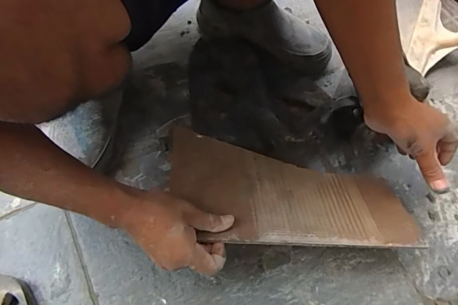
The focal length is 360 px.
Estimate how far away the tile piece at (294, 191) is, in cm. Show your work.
Edges: (168, 177), (425, 244)
Real size: about 37.5 cm
Size in the image = sqrt((425 - 168)^2 + (244 - 177)^2) = 266 px
Depth = focal length * real size / size in the image = 360 * 37.5 / 266 = 50.8 cm
